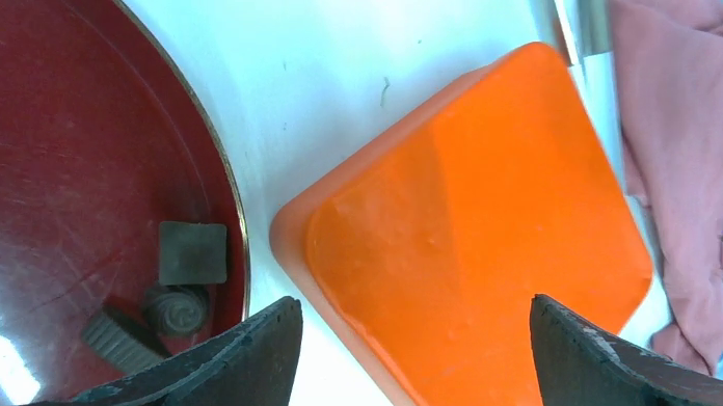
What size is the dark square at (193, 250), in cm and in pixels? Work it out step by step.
Actual span ≈ 2.7 cm
Edges: (193, 223), (193, 283)
Apparent span = 283 - 223 = 60 px
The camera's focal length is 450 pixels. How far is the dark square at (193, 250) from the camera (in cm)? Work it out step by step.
Depth = focal length × actual span / apparent span = 450 × 2.7 / 60 = 20.2 cm
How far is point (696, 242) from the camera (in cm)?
41.0
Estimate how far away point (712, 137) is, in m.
0.388
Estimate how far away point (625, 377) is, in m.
0.081
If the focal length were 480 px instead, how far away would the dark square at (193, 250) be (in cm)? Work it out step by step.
Depth = focal length × actual span / apparent span = 480 × 2.7 / 60 = 21.6 cm
